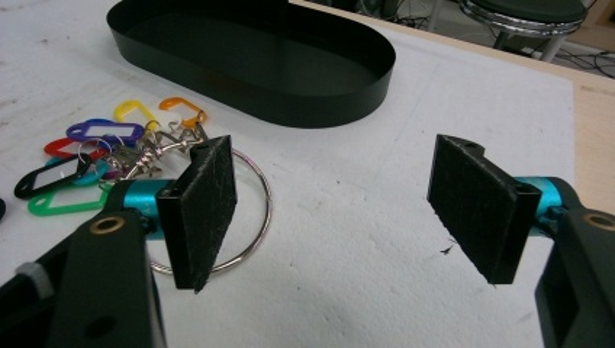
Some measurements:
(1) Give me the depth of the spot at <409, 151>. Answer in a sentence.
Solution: From where the picture was taken, the spot at <409, 151> is about 23.0 centimeters away.
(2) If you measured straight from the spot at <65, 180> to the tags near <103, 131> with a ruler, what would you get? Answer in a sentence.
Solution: From the spot at <65, 180> to the tags near <103, 131> it is 4.3 centimeters.
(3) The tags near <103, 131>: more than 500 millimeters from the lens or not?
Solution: no
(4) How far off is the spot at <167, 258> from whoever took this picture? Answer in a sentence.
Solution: The distance from the camera to the spot at <167, 258> is 16.4 centimeters.
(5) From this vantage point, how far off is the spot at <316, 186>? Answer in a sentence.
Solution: The distance from the camera to the spot at <316, 186> is 20.4 centimeters.
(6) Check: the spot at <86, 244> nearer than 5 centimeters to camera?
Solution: no
